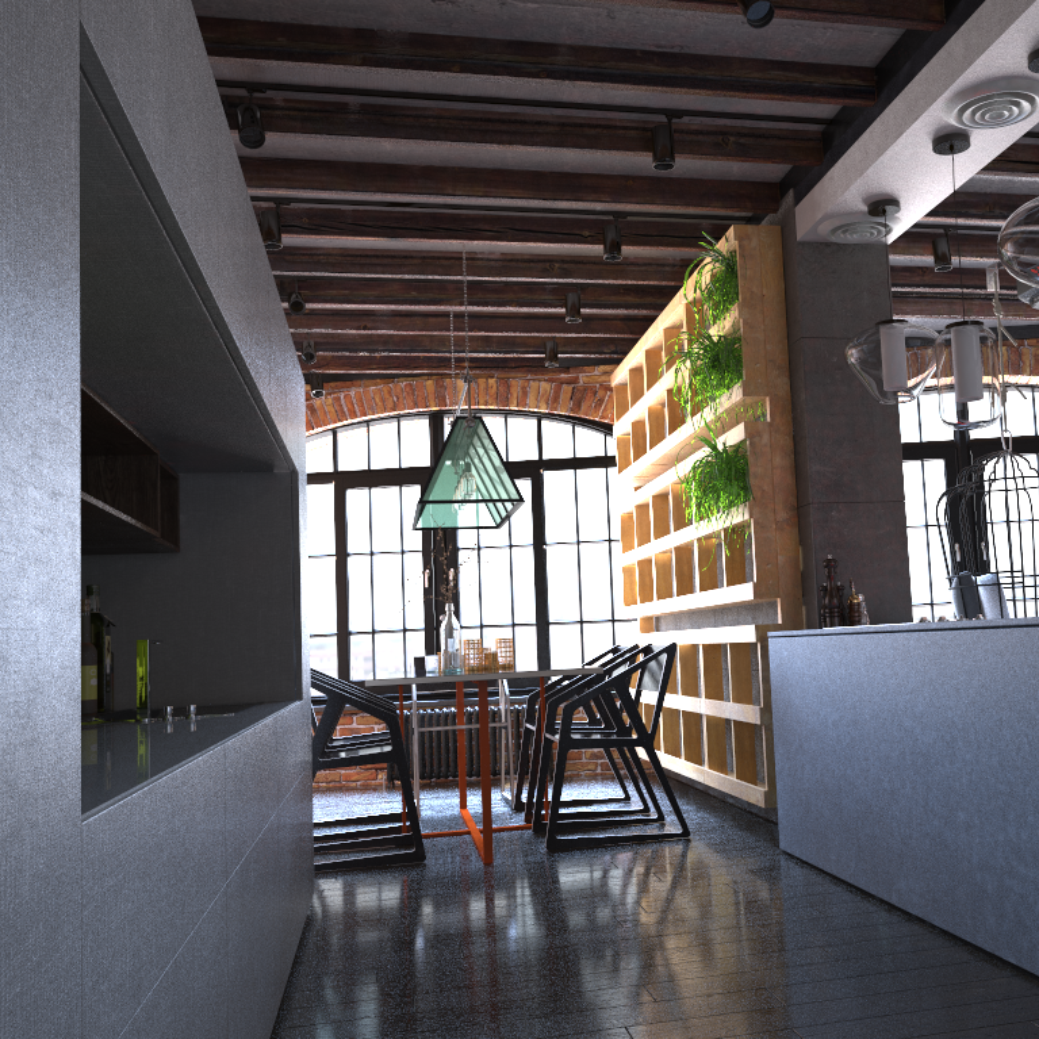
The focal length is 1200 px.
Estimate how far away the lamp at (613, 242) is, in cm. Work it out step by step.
Edges: (612, 216), (612, 262)
Actual span ≈ 20.4 cm
Span in the image = 262 − 216 = 46 px
Depth = focal length × actual span ÷ span in the image = 1200 × 20.4 ÷ 46 = 532.2 cm
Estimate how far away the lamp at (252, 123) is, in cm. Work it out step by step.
Edges: (249, 91), (258, 148)
Actual span ≈ 19.1 cm
Span in the image = √((258 − 249)² + (148 − 91)²) = 58 px
Depth = focal length × actual span ÷ span in the image = 1200 × 19.1 ÷ 58 = 395.2 cm
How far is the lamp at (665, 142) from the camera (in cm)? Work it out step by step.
Edges: (666, 115), (667, 171)
Actual span ≈ 20.0 cm
Span in the image = √((667 − 666)² + (171 − 115)²) = 56 px
Depth = focal length × actual span ÷ span in the image = 1200 × 20.0 ÷ 56 = 428.6 cm
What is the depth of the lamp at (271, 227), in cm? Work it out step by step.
Edges: (268, 206), (272, 252)
Actual span ≈ 18.8 cm
Span in the image = √((272 − 268)² + (252 − 206)²) = 46 px
Depth = focal length × actual span ÷ span in the image = 1200 × 18.8 ÷ 46 = 490.4 cm
